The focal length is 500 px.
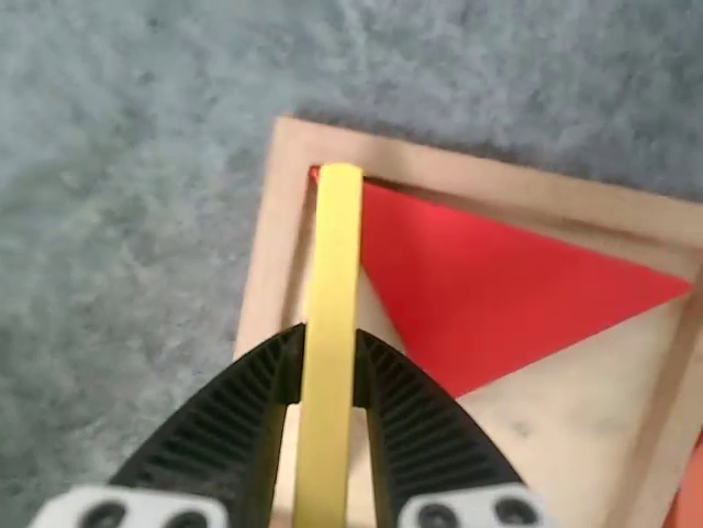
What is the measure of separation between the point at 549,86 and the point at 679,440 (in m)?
0.10

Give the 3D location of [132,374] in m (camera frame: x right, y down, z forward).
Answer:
(-0.063, 0.034, 0.148)

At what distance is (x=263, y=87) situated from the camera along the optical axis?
0.13 metres

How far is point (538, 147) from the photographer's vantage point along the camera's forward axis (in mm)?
128

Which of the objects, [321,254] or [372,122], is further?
[372,122]

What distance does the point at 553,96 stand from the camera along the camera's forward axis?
0.12 metres

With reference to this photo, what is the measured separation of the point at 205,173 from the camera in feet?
0.44

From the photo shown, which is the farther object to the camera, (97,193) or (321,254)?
(97,193)

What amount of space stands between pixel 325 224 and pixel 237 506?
5.7 cm

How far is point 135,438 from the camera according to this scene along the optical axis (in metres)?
0.15

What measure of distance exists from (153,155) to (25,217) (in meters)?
0.04

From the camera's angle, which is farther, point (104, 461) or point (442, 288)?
point (104, 461)

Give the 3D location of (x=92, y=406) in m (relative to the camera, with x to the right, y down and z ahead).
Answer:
(-0.076, 0.045, 0.151)

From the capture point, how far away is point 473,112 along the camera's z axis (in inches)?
5.00

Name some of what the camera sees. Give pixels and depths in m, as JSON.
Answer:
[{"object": "square wooden tray", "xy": [277, 243], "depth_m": 0.127}, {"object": "red triangle", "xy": [494, 286], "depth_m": 0.125}]

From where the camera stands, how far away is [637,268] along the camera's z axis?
0.12 m

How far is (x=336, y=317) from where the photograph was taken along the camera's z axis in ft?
0.35

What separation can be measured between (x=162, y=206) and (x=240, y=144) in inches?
1.10
